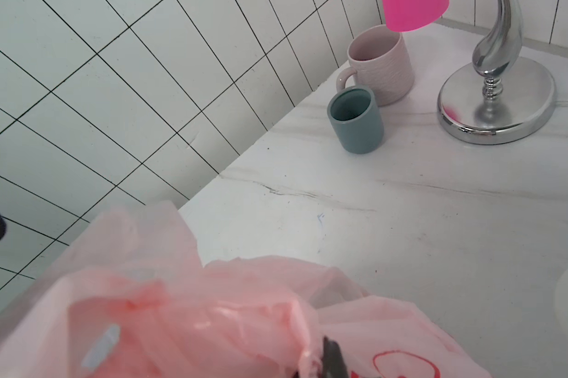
> In photo terms, if a rope tied to the chrome stand near (497, 95) is pulled rightwards, does the chrome stand near (497, 95) move away from the centre or toward the centre?
away from the centre
> After mirroring the image left-to-right, is the pale pink mug on the right or left side?
left
> If the pale pink mug swapped spots with whatever lies at the centre of the frame, would the centre item head left or right?
right
